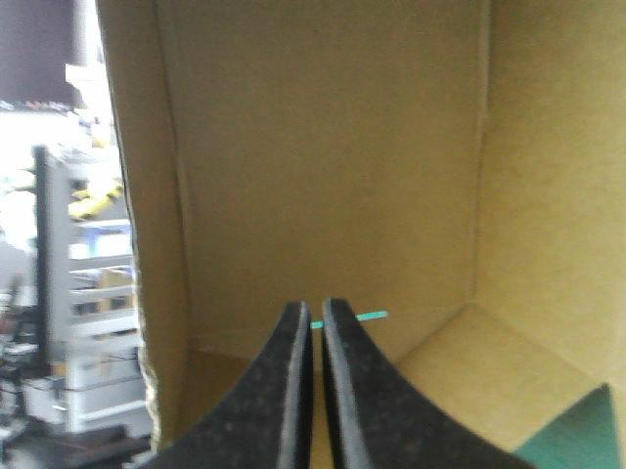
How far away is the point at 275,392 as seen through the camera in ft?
0.26

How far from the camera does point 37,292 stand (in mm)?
1435

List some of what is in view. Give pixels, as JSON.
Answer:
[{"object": "back wall", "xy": [324, 147]}, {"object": "narrow slit", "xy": [367, 316]}]

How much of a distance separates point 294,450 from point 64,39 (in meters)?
4.03

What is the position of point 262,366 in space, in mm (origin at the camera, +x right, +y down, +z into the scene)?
(-8, 28, 86)

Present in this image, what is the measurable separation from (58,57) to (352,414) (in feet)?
13.08

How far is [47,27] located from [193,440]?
401.7 cm

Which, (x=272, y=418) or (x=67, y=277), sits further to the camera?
(x=67, y=277)

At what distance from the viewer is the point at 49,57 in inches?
135.32

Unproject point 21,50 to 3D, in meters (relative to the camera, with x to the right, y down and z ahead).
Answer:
(-1.975, -1.101, 3.353)

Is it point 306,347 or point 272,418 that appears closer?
point 272,418

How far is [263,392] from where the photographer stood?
7.8 cm

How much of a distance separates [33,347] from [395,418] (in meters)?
1.72

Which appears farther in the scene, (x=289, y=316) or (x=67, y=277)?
(x=67, y=277)

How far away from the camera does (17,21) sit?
10.830 feet

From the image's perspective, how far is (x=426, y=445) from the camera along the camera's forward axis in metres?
0.06

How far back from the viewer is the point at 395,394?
76 mm

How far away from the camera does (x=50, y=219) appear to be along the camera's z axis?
1386 millimetres
